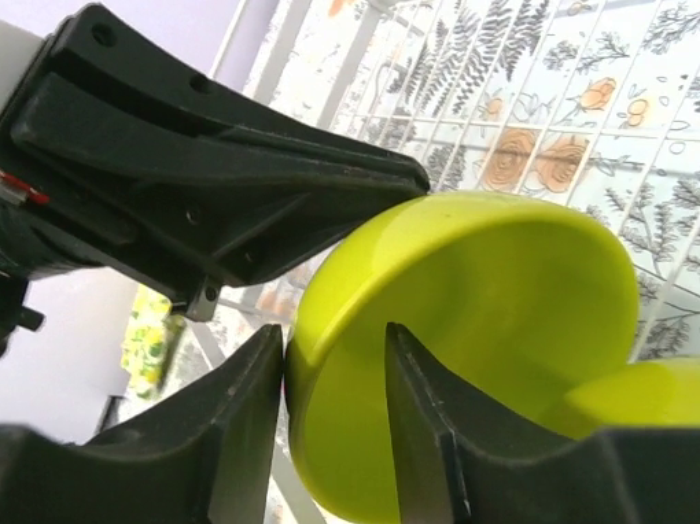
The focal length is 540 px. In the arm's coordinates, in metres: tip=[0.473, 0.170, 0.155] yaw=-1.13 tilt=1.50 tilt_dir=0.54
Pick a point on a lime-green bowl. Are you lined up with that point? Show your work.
Lime-green bowl: at (512, 287)
Where the gripper would land if lowered vertically: (510, 391)
Offset right in the image ≈ 0.019 m
Offset up in the image ≈ 0.026 m
Image right, in the arm's axes = (cos(yaw), sin(yaw)) = (cos(-1.13), sin(-1.13)) = (0.427, -0.904)
Image up, in the arm's axes = (-sin(yaw), cos(yaw)) = (0.904, 0.427)
Move = offset right × image right + offset up × image up = 0.019 × (0.427, -0.904) + 0.026 × (0.904, 0.427) = (0.032, -0.006) m
New position = tip + move = (0.473, 0.170) + (0.032, -0.006) = (0.505, 0.164) m
Distance to move = √(0.032² + (-0.006)²) = 0.033 m
Lined up (within 0.02 m)? 0.033 ≥ 0.02, so no
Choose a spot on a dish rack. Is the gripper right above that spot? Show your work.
Dish rack: at (589, 72)
Where the gripper would land if lowered vertically: (510, 391)
Offset right in the image ≈ 0.042 m
Offset up in the image ≈ 0.173 m
Image right, in the arm's axes = (cos(yaw), sin(yaw)) = (cos(-1.13), sin(-1.13)) = (0.427, -0.904)
Image up, in the arm's axes = (-sin(yaw), cos(yaw)) = (0.904, 0.427)
Move = offset right × image right + offset up × image up = 0.042 × (0.427, -0.904) + 0.173 × (0.904, 0.427) = (0.174, 0.036) m
New position = tip + move = (0.473, 0.170) + (0.174, 0.036) = (0.647, 0.206) m
Distance to move = √(0.174² + 0.036²) = 0.178 m
Lined up (within 0.02 m)? 0.178 ≥ 0.02, so no
